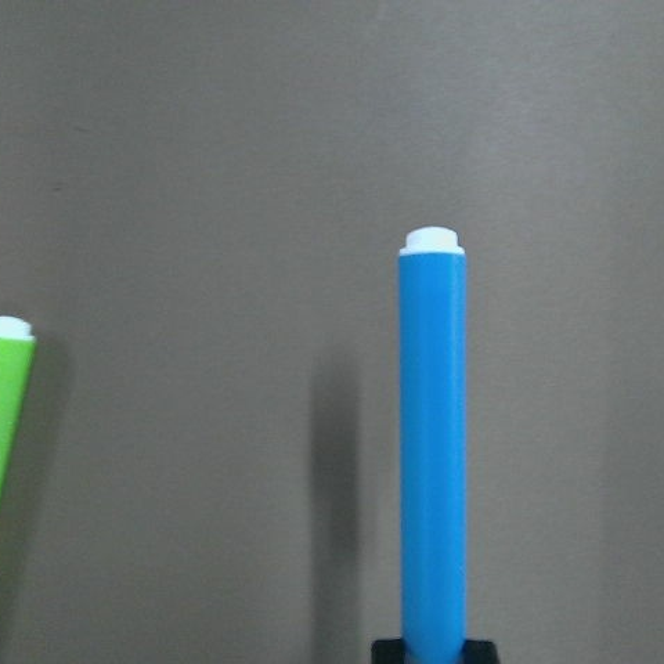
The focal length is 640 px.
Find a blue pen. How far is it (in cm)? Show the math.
Position in the image: (430, 259)
Endpoints: (401, 445), (464, 445)
Size in the image = 464 - 401 = 63 px
Actual size: about 1.4 cm
Depth = focal length * actual size / size in the image = 640 * 1.4 / 63 = 14.2 cm
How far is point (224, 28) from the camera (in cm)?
21.8
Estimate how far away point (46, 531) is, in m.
0.20
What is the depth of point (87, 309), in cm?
21.0
